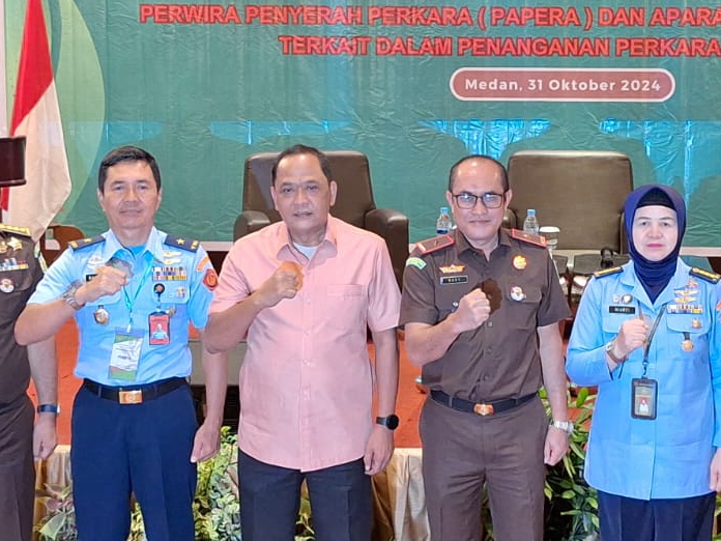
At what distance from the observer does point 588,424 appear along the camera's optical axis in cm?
392

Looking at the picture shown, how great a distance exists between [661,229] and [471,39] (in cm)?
505

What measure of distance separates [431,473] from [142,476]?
0.68 m

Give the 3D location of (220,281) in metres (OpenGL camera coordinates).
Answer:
(-0.33, -0.02, -3.16)

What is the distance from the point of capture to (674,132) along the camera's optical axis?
7576 millimetres

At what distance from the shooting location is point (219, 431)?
3203mm

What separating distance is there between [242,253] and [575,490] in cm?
130

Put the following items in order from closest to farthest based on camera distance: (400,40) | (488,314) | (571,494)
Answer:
(488,314) → (571,494) → (400,40)

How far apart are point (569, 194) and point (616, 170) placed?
31cm

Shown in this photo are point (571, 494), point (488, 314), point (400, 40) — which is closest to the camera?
point (488, 314)

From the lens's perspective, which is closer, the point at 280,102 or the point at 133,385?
the point at 133,385

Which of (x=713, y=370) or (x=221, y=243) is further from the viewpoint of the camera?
(x=221, y=243)

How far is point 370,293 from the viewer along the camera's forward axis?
10.2ft

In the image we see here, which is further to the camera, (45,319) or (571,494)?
(571,494)

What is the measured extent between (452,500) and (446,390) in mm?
266

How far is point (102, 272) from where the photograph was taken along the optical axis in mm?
2975

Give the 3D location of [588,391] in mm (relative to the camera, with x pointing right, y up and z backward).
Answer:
(736, -389, -4126)

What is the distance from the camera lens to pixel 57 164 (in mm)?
8034

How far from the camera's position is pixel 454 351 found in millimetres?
3032

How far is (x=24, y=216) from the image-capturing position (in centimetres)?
806

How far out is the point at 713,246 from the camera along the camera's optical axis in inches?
300

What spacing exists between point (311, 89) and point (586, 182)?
1.85 meters

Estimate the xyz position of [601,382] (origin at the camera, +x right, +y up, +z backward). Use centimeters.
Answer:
(56, -26, -297)
